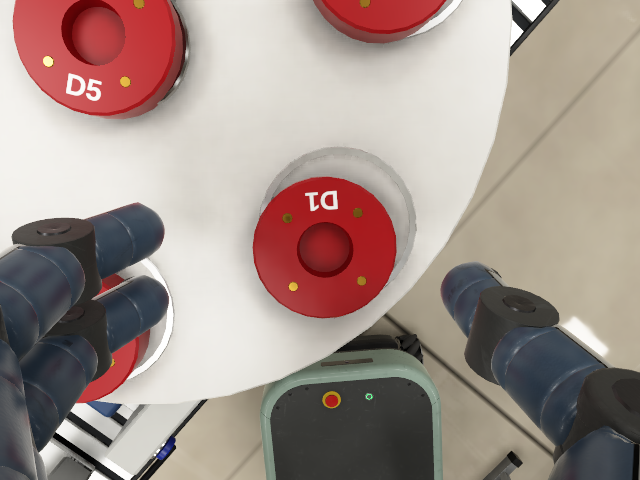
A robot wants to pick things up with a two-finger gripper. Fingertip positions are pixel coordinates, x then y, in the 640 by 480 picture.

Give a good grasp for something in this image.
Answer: [[231, 266], [417, 222]]

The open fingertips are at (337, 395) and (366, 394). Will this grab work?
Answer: No

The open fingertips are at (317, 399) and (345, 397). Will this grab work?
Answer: Yes

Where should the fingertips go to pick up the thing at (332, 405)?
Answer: [[320, 401], [342, 399]]

